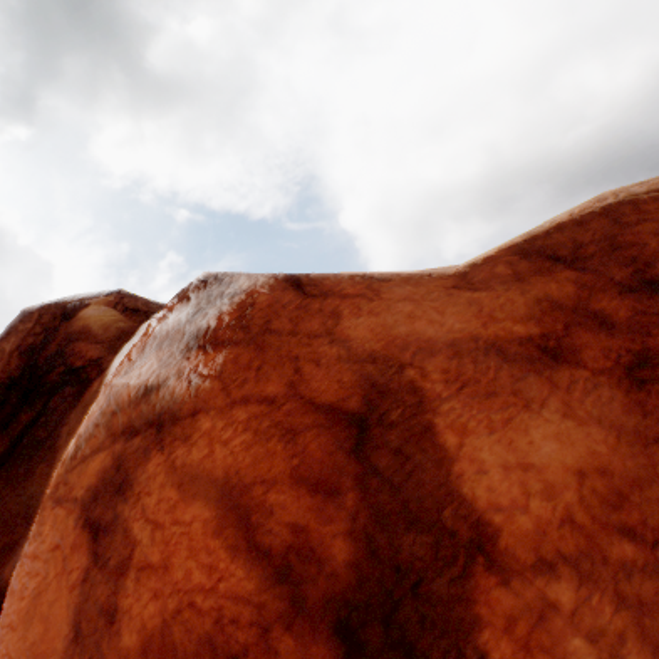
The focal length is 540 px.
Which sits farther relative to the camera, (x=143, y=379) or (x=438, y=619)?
(x=143, y=379)

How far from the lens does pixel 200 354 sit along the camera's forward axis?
3733 millimetres

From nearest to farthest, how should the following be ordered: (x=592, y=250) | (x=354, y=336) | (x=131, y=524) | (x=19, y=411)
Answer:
(x=131, y=524) < (x=354, y=336) < (x=592, y=250) < (x=19, y=411)

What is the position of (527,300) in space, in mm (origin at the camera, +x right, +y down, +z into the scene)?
(1436, -213, 4250)

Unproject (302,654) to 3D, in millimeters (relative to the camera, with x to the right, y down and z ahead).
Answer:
(-118, 1250, 2110)

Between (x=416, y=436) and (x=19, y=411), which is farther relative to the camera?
(x=19, y=411)

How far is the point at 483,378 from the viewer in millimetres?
3582

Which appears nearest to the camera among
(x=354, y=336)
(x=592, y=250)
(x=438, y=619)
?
(x=438, y=619)

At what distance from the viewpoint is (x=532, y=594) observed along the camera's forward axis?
2.40 meters

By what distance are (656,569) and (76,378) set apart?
20.3ft

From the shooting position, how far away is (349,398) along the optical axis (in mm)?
3234

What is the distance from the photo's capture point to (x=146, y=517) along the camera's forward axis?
292cm

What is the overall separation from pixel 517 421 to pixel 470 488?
2.38 feet

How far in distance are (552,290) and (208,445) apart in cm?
283

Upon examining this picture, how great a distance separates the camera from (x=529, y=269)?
4525mm

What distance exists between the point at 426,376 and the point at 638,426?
1.30m

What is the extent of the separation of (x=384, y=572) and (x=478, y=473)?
0.79 metres

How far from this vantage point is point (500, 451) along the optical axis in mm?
3072

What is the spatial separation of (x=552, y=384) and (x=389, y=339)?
104cm

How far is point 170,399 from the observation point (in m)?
3.46

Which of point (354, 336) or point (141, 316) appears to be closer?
point (354, 336)

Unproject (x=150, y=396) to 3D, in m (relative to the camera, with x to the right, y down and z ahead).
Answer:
(-1.26, 0.47, 3.60)

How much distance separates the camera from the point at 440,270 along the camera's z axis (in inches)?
201
